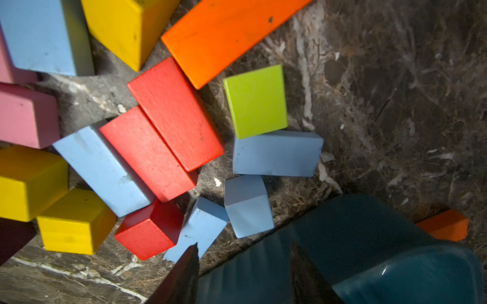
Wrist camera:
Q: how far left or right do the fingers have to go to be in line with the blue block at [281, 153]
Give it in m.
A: About 0.027 metres right, I think.
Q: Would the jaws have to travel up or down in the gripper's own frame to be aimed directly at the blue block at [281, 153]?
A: It's up in the gripper's frame.
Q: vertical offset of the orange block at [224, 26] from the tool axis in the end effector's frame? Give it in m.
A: It's 0.104 metres up.
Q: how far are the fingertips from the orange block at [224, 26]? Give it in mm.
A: About 112 millimetres from the orange block at [224, 26].
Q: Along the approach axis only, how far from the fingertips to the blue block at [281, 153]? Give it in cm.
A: The blue block at [281, 153] is 4.3 centimetres ahead.
